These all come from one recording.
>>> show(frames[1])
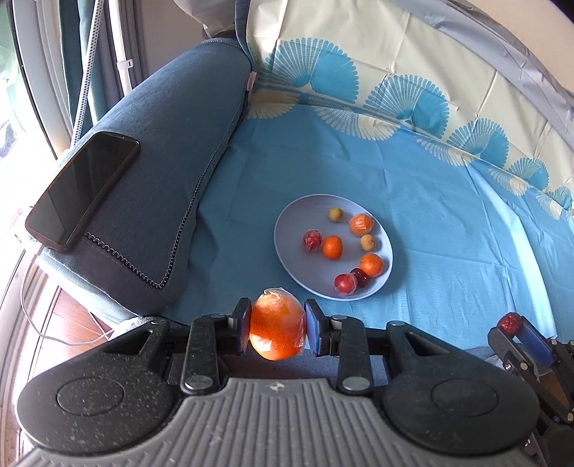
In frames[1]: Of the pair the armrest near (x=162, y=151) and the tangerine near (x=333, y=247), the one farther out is the tangerine.
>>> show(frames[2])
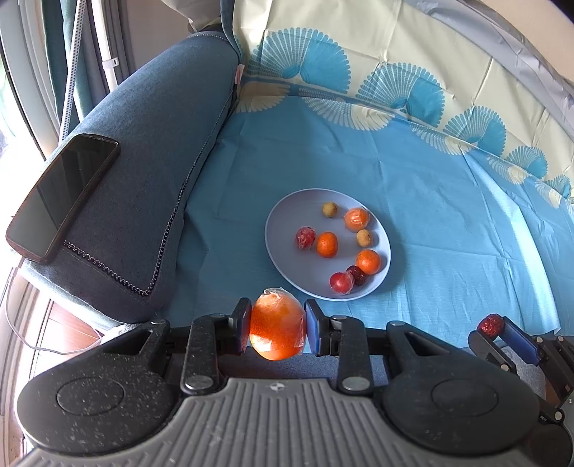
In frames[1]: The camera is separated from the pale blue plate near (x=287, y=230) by 42 cm.
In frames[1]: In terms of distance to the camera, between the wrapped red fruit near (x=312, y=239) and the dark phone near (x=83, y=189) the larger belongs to the wrapped red fruit.
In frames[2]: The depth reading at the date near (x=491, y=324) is 16 cm.
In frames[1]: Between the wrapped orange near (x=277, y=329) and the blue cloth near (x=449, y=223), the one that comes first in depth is the wrapped orange.
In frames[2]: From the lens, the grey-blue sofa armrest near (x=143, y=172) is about 29 cm away.
